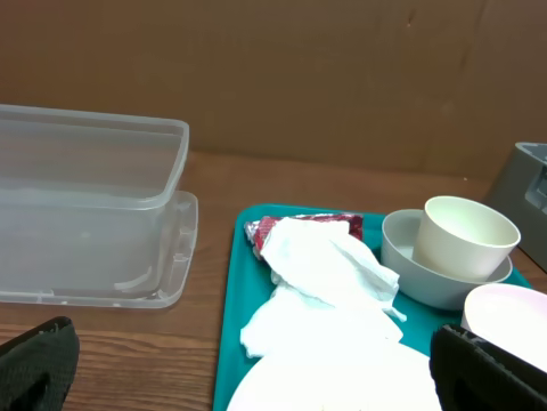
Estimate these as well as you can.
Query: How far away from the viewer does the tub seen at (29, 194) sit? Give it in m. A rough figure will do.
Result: Approximately 0.25 m.
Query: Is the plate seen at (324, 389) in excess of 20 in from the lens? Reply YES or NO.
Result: NO
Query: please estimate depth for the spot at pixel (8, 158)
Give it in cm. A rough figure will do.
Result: 42 cm or so.
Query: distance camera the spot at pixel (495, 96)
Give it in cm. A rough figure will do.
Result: 59 cm or so.
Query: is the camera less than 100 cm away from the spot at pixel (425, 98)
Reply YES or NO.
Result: YES
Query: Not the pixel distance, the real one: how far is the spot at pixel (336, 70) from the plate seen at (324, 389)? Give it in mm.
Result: That's roughly 444 mm.
